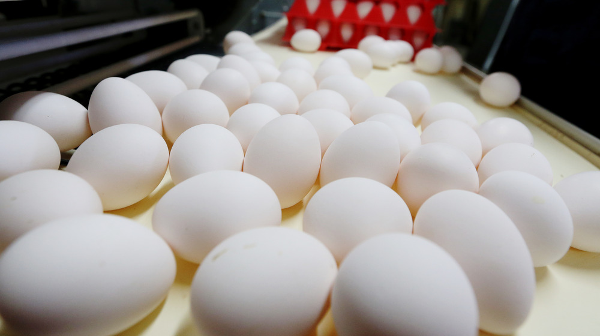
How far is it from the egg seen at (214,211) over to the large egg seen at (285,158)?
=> Taking depth into account, the egg seen at (214,211) and the large egg seen at (285,158) are 0.053 m apart.
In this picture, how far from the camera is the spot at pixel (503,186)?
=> The camera sees the spot at pixel (503,186) at a depth of 0.196 m.
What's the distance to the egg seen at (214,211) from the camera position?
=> Looking through the camera, the egg seen at (214,211) is about 0.173 m away.
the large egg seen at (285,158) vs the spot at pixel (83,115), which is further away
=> Out of the large egg seen at (285,158) and the spot at pixel (83,115), the one further from the camera is the spot at pixel (83,115).
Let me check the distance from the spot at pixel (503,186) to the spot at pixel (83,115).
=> The Euclidean distance from the spot at pixel (503,186) to the spot at pixel (83,115) measures 0.255 m.
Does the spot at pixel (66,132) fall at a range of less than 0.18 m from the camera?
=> No
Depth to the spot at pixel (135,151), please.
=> The picture puts the spot at pixel (135,151) at a depth of 0.207 m.
